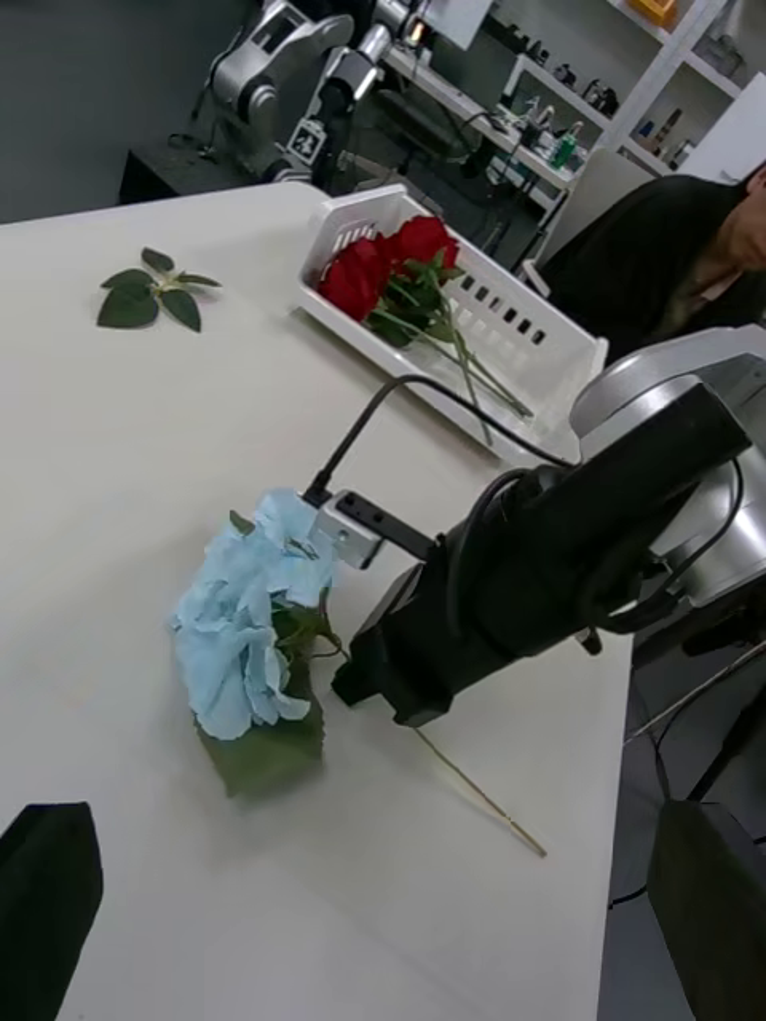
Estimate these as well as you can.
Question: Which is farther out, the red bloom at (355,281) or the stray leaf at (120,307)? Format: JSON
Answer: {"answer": "red bloom"}

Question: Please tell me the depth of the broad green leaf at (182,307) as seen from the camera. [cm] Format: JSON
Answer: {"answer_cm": 62.1}

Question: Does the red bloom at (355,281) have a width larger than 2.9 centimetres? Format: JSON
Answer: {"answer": true}

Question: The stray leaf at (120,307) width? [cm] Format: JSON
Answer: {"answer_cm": 5.1}

